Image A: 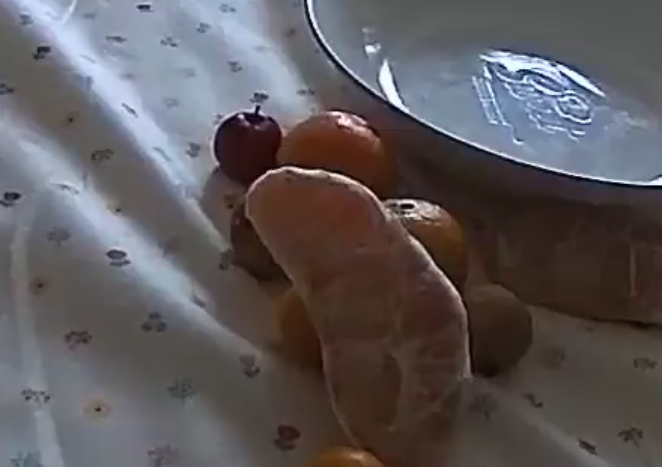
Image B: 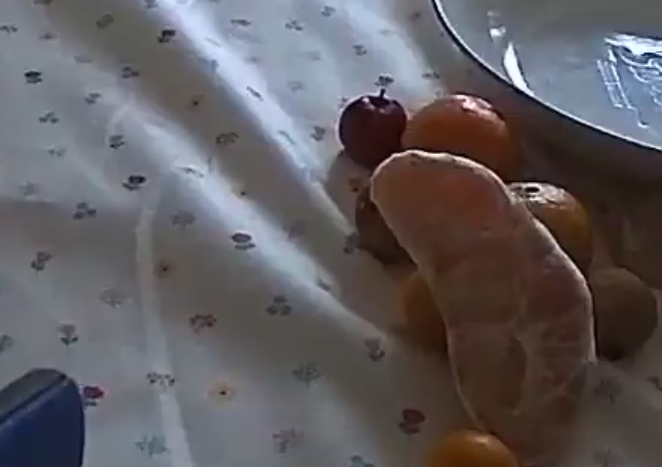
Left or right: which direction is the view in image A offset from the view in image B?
right
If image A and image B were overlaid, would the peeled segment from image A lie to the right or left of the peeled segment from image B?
left
